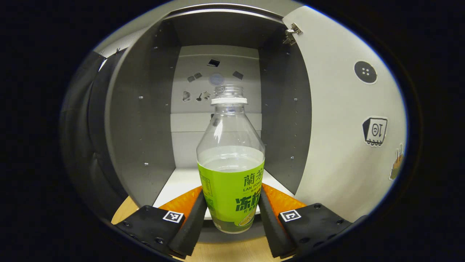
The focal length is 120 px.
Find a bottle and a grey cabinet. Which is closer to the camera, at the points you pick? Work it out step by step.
Bottle: pixel (231, 171), depth ≈ 8.2 cm
Grey cabinet: pixel (141, 120), depth ≈ 19.1 cm
Compare the depths: 8.2 < 19.1
Answer: bottle
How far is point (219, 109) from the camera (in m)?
0.100
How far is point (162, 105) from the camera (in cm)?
30.1
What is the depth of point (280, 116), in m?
0.316
